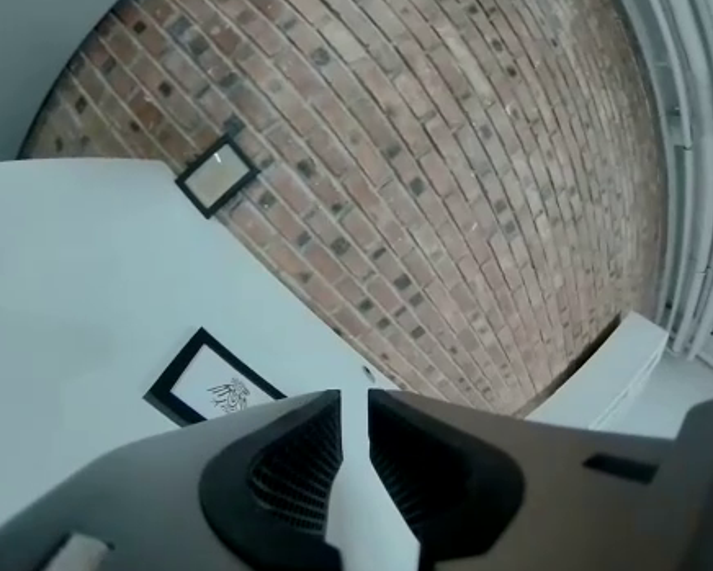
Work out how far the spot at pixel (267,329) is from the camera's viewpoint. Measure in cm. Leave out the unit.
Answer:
38.6
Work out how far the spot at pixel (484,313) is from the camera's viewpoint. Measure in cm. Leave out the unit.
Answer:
74.5
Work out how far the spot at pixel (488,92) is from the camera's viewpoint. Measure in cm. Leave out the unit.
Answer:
45.9
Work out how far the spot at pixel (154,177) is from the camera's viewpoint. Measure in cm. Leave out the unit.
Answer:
34.5
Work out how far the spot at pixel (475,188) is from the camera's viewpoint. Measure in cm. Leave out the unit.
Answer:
56.1
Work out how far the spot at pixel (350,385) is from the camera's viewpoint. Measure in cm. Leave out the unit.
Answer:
50.7
